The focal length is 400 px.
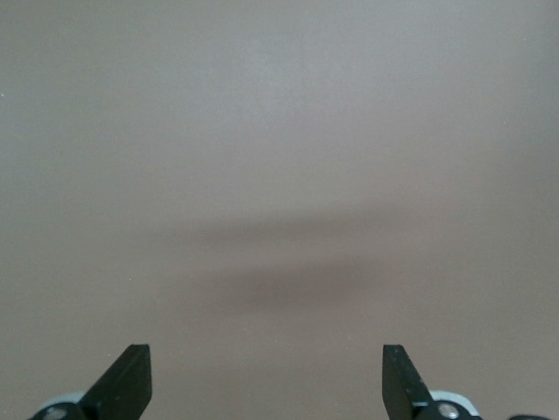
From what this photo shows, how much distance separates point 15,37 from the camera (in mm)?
486

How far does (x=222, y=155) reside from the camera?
510 mm

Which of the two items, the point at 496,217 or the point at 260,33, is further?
the point at 496,217

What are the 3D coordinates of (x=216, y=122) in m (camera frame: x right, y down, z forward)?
(-0.079, -0.111, 0.502)

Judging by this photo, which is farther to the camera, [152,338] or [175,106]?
[152,338]

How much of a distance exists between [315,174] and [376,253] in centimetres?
13.7

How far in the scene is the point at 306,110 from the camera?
1.629 feet

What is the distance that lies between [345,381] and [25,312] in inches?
18.07

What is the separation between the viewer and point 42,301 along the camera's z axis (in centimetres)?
55.4

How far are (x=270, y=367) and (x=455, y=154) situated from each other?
390 millimetres

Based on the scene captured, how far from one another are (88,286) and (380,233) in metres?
0.404

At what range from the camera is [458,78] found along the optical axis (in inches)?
19.07

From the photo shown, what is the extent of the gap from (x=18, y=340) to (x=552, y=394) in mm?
771

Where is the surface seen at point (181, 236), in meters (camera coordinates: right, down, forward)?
(-0.131, 0.035, 0.532)

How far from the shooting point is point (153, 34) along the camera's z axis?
0.482 meters

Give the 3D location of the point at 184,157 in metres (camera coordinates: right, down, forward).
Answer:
(-0.122, -0.068, 0.511)

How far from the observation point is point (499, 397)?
1.863 ft

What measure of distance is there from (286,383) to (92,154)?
41.3 cm

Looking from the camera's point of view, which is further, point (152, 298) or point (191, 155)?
point (152, 298)

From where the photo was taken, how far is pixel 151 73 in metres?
0.492

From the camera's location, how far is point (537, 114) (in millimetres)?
491
